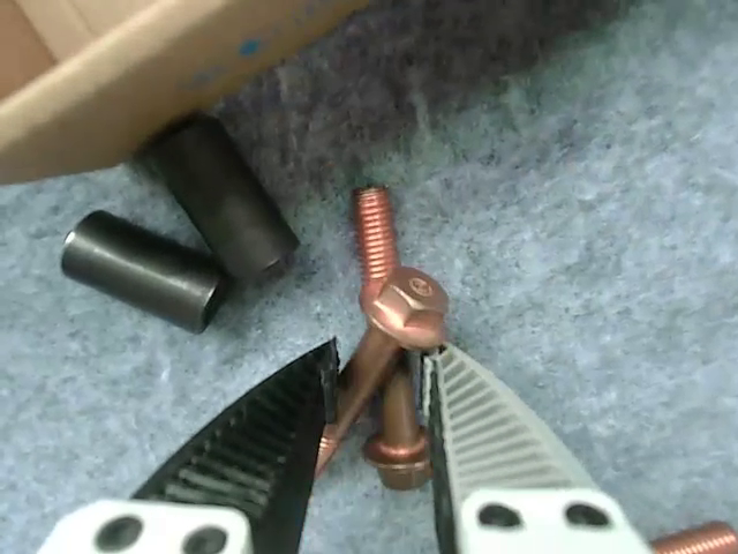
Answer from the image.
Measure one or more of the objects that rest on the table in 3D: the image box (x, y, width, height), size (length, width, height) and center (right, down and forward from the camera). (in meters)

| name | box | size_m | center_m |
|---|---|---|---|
| black metal cylinder | [136, 114, 163, 164] | [0.042, 0.022, 0.016] | [-0.034, -0.019, 0.119] |

